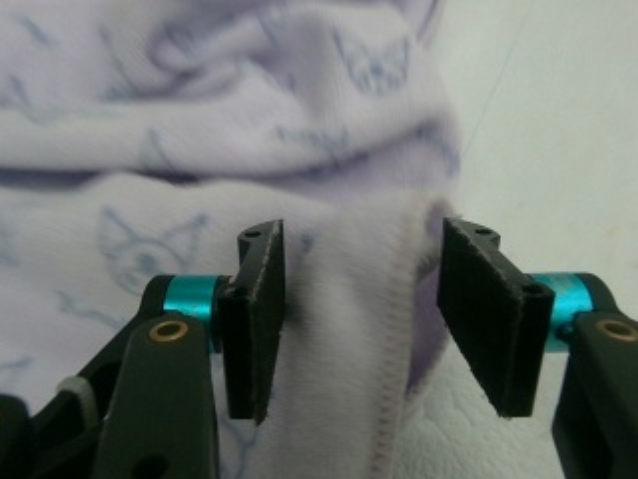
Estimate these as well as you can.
Given point (509, 60) and point (300, 170), the farther one from the lens is point (509, 60).
Comparing point (413, 386) and point (585, 250), the smaller distance from the camera belongs to point (413, 386).
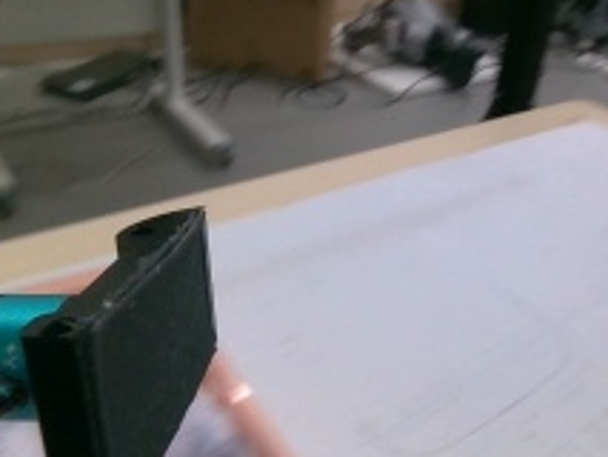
Given point (121, 447) and point (326, 378), the farther one from the lens is point (326, 378).
Comparing point (64, 347) and point (560, 407), the smaller distance from the camera belongs to point (64, 347).
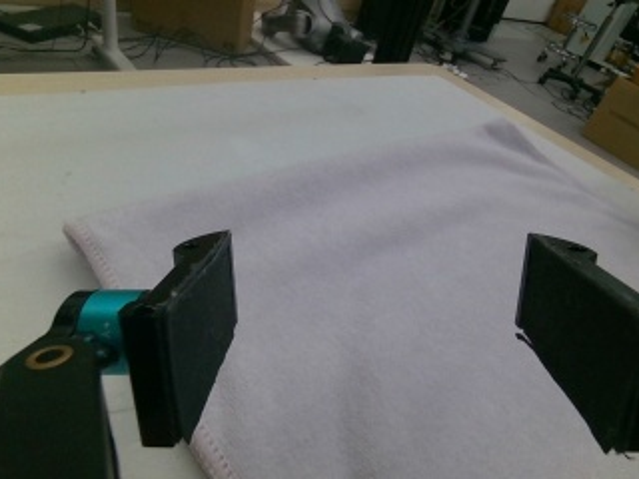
Given point (570, 228) and point (448, 28), the farther one from the lens is point (448, 28).
Comparing point (372, 318) and point (164, 140), the smaller distance from the camera belongs to point (372, 318).
